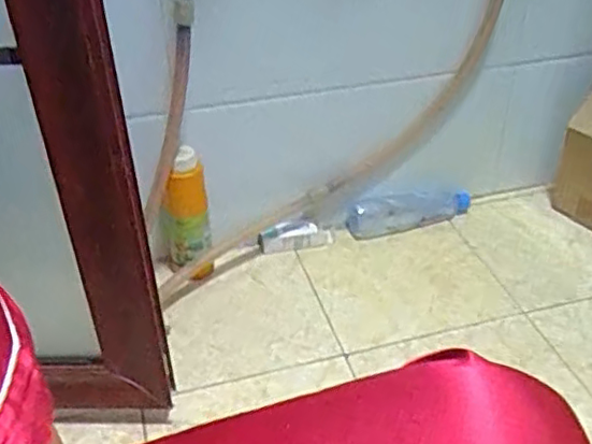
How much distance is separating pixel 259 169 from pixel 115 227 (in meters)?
0.58

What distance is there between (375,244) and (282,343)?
30.5 cm

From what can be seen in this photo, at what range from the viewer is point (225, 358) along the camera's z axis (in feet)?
3.40

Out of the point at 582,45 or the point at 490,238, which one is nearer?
the point at 582,45

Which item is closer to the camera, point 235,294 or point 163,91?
point 163,91

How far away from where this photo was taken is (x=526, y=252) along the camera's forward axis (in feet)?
4.08

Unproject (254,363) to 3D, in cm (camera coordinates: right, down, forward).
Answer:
(-6.5, 21.9, 102.9)

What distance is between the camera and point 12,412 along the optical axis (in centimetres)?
23.5

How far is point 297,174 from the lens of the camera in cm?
125.4

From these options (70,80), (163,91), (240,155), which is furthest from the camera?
(240,155)

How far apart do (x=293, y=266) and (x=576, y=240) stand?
0.53m

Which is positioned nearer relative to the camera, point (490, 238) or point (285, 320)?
point (285, 320)

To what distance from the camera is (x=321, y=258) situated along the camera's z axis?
1216 millimetres

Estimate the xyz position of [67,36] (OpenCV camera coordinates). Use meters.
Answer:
(-0.198, -0.161, 0.584)

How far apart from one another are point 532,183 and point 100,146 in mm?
939

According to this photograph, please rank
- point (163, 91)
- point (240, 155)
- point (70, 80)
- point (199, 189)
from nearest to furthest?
point (70, 80) → point (163, 91) → point (199, 189) → point (240, 155)

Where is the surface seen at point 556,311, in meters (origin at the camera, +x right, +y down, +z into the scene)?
(0.425, 0.146, 1.090)

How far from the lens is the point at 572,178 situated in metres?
1.25

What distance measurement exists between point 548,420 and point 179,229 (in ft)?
2.84

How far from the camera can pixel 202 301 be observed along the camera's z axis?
111.4 cm

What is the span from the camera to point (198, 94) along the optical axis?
4.010 ft

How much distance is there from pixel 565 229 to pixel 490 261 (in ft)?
0.51

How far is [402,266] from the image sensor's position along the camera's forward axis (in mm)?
1211
